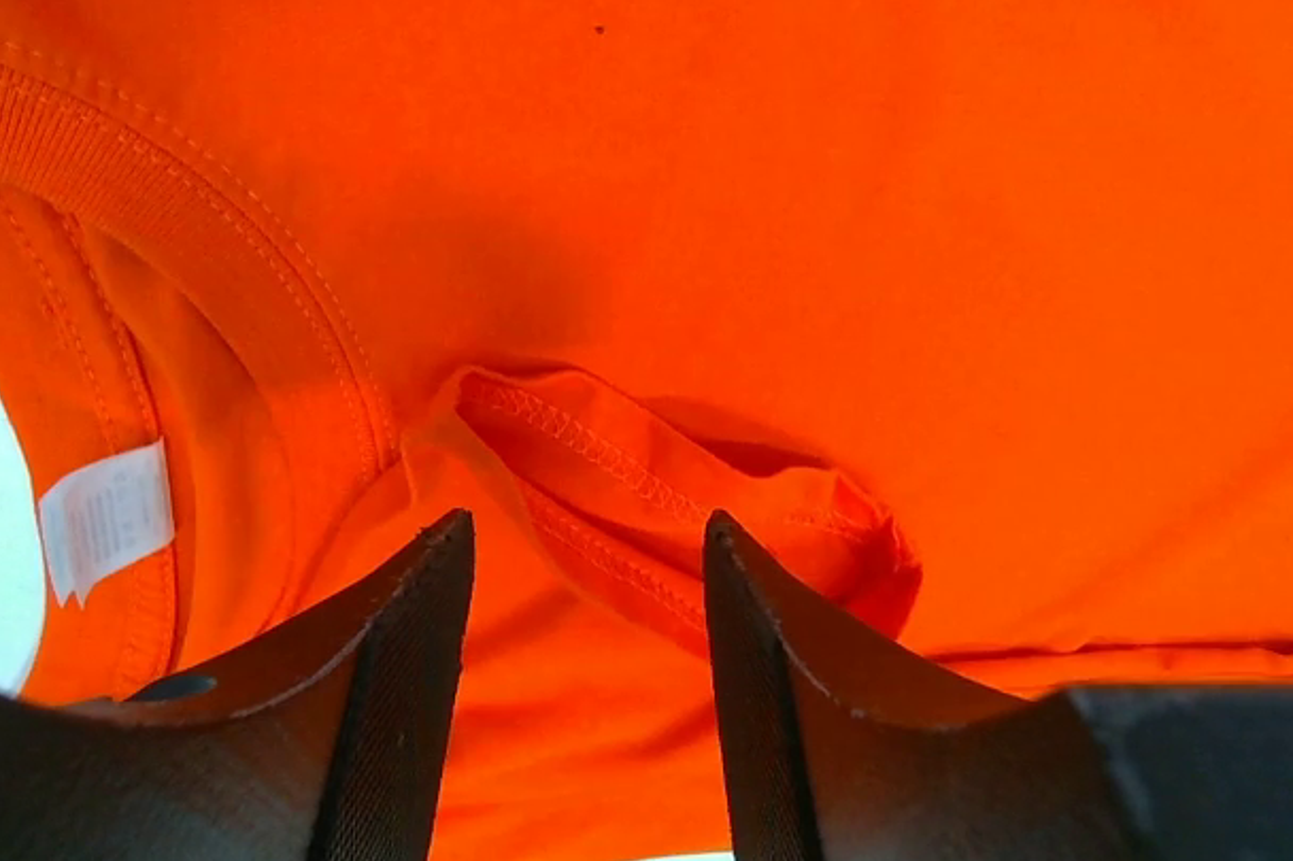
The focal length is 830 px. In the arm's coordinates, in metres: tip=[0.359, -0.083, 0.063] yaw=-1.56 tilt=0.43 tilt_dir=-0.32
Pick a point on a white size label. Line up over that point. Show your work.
White size label: at (103, 517)
Where the gripper would land: (560, 456)
Error right in the image ≈ -0.093 m
Error up in the image ≈ -0.003 m
Image right, in the arm's axes = (cos(yaw), sin(yaw)) = (cos(-1.56), sin(-1.56)) = (0.011, -1.000)
Image up, in the arm's axes = (-sin(yaw), cos(yaw)) = (1.000, 0.011)
Move = error right × image right + error up × image up = -0.093 × (0.011, -1.000) + (-0.003) × (1.000, 0.011) = (-0.004, 0.093) m
Target = tip + move = (0.359, -0.083) + (-0.004, 0.093) = (0.355, 0.010) m
Length of the move = √((-0.004)² + 0.093²) = 0.093 m
Lined up already (within 0.02 m)? 0.093 ≥ 0.02, so no
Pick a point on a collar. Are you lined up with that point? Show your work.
Collar: at (145, 188)
Where the gripper would land: (560, 456)
Error right in the image ≈ -0.073 m
Error up in the image ≈ 0.061 m
Image right, in the arm's axes = (cos(yaw), sin(yaw)) = (cos(-1.56), sin(-1.56)) = (0.011, -1.000)
Image up, in the arm's axes = (-sin(yaw), cos(yaw)) = (1.000, 0.011)
Move = error right × image right + error up × image up = -0.073 × (0.011, -1.000) + 0.061 × (1.000, 0.011) = (0.060, 0.074) m
Target = tip + move = (0.359, -0.083) + (0.060, 0.074) = (0.419, -0.009) m
Length of the move = √(0.060² + 0.074²) = 0.095 m
Lined up (within 0.02 m)? 0.095 ≥ 0.02, so no
